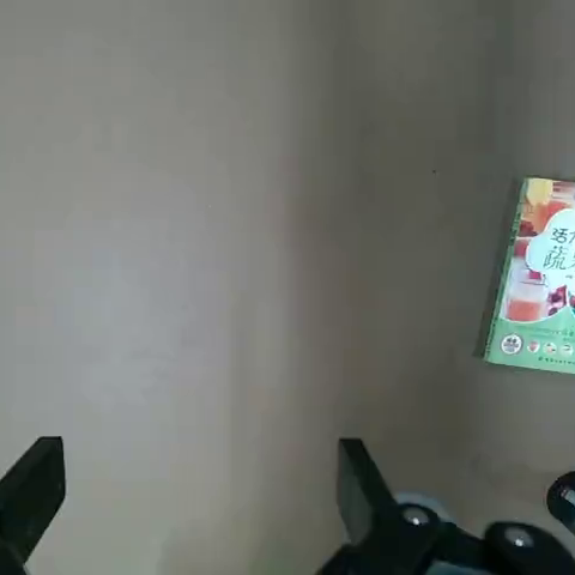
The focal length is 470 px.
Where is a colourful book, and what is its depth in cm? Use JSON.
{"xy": [546, 322], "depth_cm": 59.6}
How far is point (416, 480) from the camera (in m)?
0.65
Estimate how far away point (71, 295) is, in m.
0.61
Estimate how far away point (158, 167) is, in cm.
58.0
